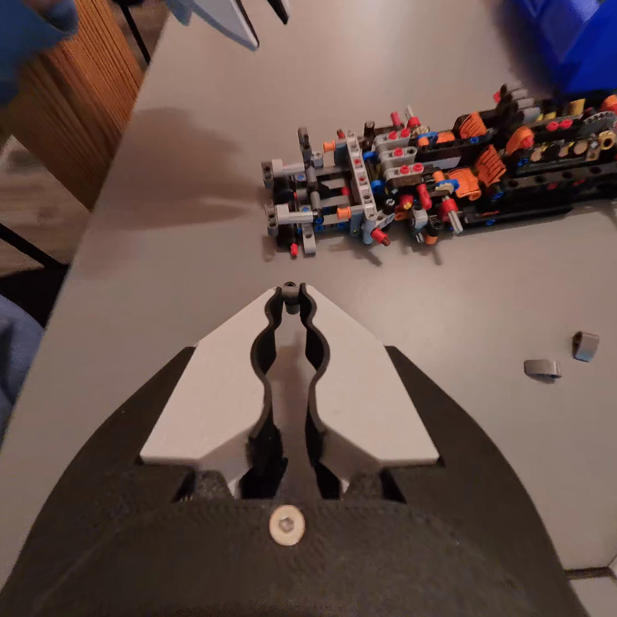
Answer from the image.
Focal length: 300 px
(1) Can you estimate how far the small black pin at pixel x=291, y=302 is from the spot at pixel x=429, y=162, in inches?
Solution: 5.7 in
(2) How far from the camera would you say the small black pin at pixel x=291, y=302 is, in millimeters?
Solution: 143 mm
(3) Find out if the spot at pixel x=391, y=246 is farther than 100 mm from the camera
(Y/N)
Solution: Y
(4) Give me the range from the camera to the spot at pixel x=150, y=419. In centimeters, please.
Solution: 6.8 cm
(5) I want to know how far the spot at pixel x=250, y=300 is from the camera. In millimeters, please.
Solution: 204 mm
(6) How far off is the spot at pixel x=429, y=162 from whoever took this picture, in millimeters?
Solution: 209 mm
